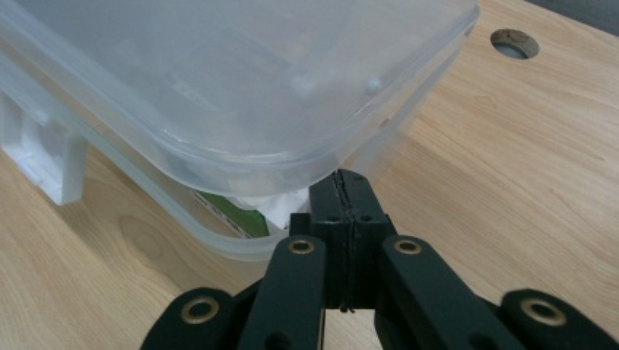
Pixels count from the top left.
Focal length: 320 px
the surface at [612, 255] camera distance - 221 millimeters
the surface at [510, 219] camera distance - 233 millimeters
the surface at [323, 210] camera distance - 88 millimeters
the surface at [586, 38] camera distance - 345 millimeters
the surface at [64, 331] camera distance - 188 millimeters
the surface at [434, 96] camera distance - 295 millimeters
